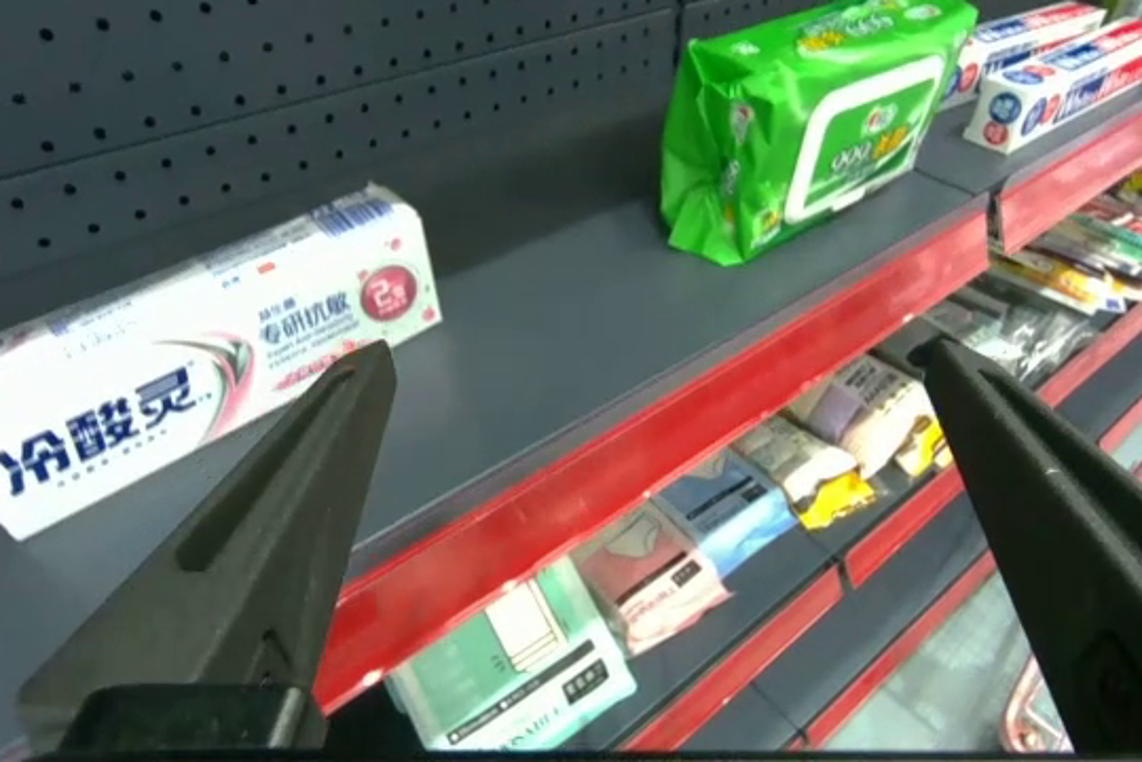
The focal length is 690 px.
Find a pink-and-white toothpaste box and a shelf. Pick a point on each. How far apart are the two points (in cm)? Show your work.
Pink-and-white toothpaste box: at (193, 360), depth ≈ 27.9 cm
Shelf: at (572, 278), depth ≈ 38.2 cm
Gap across the image ≈ 15.7 cm
Depth gap = 38.2 - 27.9 = 10.3 cm
Straight-line distance = √(gap across the image² + depth gap²) = √(15.7² + 10.3²) = 18.8 cm
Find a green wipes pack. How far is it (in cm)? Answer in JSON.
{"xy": [804, 119], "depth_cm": 33.6}
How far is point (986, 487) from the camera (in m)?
0.11
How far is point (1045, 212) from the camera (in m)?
0.48
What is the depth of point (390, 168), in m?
0.50
